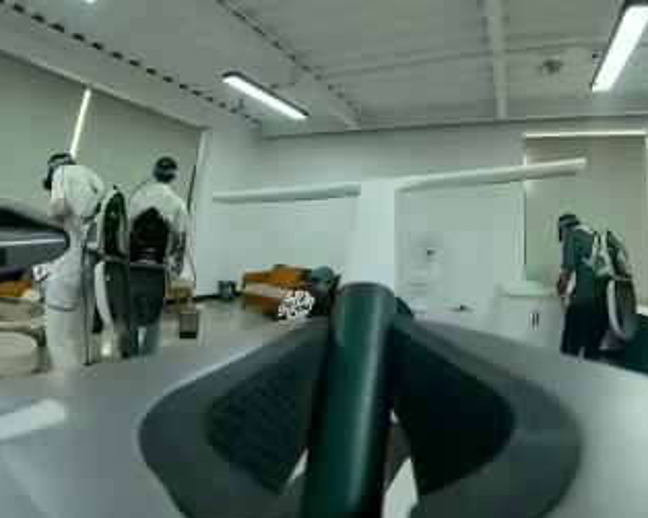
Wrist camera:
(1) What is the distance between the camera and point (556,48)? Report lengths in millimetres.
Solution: About 1647 millimetres
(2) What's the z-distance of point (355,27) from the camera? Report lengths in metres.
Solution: About 1.951 metres
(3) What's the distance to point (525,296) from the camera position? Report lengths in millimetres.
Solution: About 2788 millimetres
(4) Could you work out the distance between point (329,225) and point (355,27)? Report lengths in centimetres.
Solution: About 267.9 centimetres
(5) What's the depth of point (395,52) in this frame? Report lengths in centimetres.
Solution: About 223.9 centimetres
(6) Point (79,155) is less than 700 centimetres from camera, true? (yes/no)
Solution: Yes
